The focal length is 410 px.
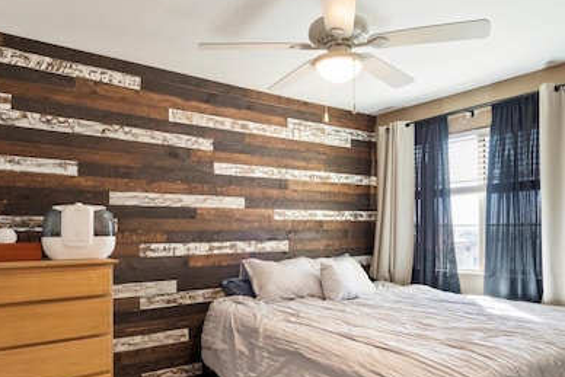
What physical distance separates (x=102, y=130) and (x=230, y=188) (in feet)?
3.26

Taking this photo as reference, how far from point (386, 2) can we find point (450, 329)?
5.58ft

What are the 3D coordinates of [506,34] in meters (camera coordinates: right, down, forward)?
(1.34, -0.91, 2.53)

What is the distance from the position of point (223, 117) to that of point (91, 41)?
1.02 meters

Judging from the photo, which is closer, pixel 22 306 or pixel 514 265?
pixel 22 306

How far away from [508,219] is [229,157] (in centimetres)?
219

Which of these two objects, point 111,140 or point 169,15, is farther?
point 111,140

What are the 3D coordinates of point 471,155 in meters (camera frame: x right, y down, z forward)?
(1.60, -0.27, 3.49)

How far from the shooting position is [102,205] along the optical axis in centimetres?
276

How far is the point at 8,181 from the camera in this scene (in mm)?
2501

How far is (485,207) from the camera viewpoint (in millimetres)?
3227

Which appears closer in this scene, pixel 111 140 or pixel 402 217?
pixel 111 140

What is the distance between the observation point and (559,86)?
112 inches

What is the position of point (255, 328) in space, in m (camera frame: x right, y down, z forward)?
(-0.16, 0.83, 2.37)

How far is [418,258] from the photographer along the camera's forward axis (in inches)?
144

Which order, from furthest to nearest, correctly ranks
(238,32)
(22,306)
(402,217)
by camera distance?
(402,217), (238,32), (22,306)

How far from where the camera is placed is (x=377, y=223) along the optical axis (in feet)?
13.1

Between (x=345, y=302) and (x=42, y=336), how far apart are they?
185 centimetres

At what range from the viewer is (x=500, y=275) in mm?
3032

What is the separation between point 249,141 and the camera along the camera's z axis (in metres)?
3.46

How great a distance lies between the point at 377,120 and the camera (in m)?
4.33

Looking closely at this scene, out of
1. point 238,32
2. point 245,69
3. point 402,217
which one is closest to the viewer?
point 238,32

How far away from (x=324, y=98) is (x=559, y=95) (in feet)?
5.88
